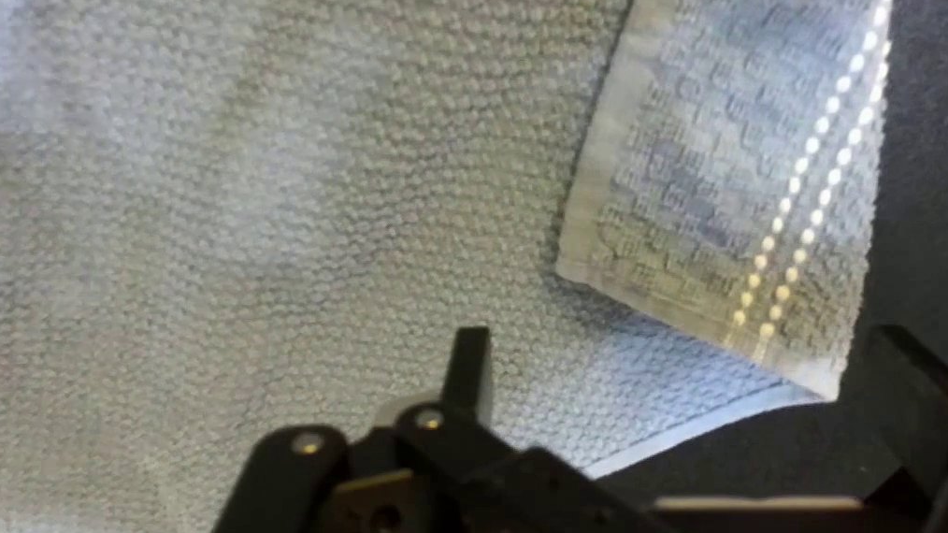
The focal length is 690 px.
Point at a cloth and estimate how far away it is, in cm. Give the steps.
Pixel: (722, 205)
Opposite edges: (592, 123), (876, 177)
Apparent size = √((876 − 592)² + (177 − 123)²) = 289 px
Actual size ≈ 8.0 cm
Distance from the camera = focal length × actual size / apparent size = 690 × 8.0 / 289 = 19.1 cm
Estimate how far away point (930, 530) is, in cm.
8.1
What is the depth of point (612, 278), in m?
0.198
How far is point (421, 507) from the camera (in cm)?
11.4
